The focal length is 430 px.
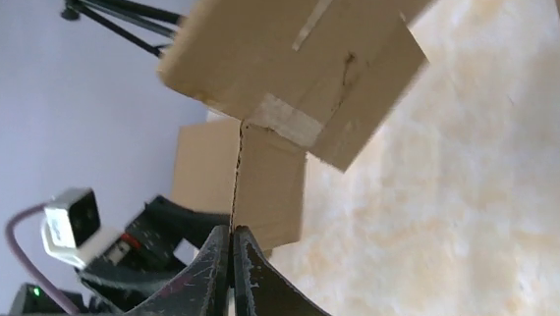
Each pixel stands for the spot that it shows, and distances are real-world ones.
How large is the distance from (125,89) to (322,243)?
0.50 metres

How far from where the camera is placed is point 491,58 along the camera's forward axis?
0.36 meters

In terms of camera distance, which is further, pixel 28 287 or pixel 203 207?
pixel 203 207

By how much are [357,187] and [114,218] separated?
48.7 cm

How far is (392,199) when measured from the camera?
419mm

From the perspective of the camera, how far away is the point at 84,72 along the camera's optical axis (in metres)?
0.74

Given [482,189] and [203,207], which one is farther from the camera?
[203,207]

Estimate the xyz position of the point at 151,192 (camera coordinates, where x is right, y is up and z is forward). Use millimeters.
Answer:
(-246, -67, 795)

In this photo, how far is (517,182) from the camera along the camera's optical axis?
0.33 meters

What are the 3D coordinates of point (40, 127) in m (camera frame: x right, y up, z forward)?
(-0.408, 0.053, 0.693)

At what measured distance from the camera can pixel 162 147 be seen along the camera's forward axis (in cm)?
81.5

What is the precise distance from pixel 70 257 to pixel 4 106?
1.520 ft

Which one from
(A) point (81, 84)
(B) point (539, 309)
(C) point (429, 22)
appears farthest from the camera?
(A) point (81, 84)

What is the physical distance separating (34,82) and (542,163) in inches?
28.49

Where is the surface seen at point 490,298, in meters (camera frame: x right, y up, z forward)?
(0.158, -0.106, 0.327)

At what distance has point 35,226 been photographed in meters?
0.68

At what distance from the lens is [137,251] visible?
369mm

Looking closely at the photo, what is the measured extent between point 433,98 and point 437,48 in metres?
0.05

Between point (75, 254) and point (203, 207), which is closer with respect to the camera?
point (75, 254)

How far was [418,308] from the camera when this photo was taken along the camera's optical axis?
37.7cm

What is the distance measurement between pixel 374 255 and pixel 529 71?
20.8 centimetres

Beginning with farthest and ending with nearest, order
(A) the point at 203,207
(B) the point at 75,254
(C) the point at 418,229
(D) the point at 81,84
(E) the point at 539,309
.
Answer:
(D) the point at 81,84
(A) the point at 203,207
(C) the point at 418,229
(B) the point at 75,254
(E) the point at 539,309

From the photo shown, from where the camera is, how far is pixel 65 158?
71.3 centimetres
